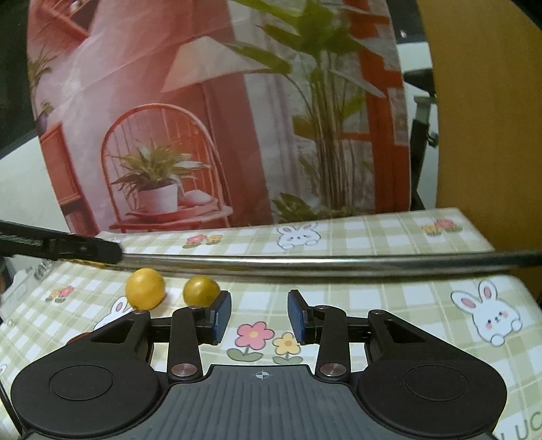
From this vantage point, how far off is the point at x=299, y=212? I need it in centimeters. Number only.
68.8

Which is the far one, the point at x=168, y=216 or the metal pole located at x=322, y=264?
point at x=168, y=216

What's the camera's distance to the backdrop located at x=237, y=118? I need it in centimeters. Number only.
58.8

closer one? the larger yellow fruit located at x=145, y=293 / the point at x=337, y=175
larger yellow fruit located at x=145, y=293

What distance separates the smaller orange fruit located at x=200, y=290 from the camera? I need it in centimeters. Number only.
28.8

